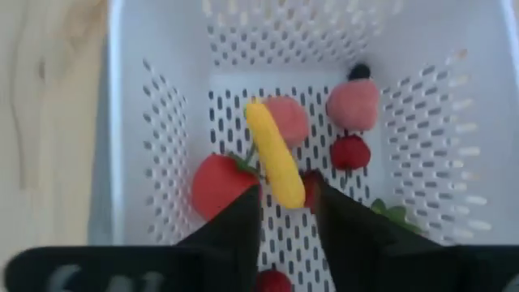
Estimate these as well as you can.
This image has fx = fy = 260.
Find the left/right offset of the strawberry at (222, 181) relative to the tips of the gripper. 30 millimetres left
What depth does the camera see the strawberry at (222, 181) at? 134 millimetres
